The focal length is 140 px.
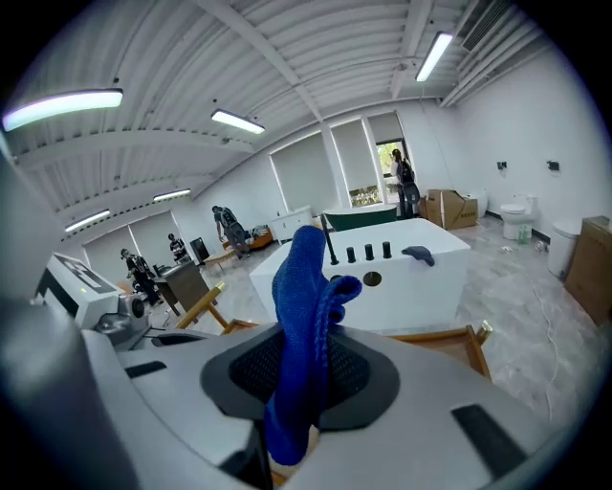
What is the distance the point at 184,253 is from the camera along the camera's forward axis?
3644mm

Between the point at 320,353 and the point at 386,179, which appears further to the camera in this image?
the point at 386,179

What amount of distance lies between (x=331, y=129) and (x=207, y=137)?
102.65 inches

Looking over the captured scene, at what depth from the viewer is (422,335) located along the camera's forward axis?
0.702 feet

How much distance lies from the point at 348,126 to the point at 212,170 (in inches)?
153.21

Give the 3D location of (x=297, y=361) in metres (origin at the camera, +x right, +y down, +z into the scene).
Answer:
(-0.005, 0.069, 0.082)

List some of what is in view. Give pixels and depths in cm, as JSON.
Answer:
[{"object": "cloth", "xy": [304, 315], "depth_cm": 9.1}]

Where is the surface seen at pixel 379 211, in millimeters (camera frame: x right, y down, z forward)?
(1117, -638, 2006)

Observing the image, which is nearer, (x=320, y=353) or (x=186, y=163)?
(x=320, y=353)

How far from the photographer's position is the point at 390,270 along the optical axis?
2.363 feet

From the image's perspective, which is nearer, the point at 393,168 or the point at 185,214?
the point at 393,168

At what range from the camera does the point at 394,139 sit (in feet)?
7.816

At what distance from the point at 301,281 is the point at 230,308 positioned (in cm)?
207.9

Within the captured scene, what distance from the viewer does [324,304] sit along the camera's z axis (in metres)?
0.093

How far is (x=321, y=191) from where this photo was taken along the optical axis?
3468mm

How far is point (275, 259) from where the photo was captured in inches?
48.40

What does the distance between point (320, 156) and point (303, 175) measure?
63.2 centimetres

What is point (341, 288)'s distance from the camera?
0.100 meters
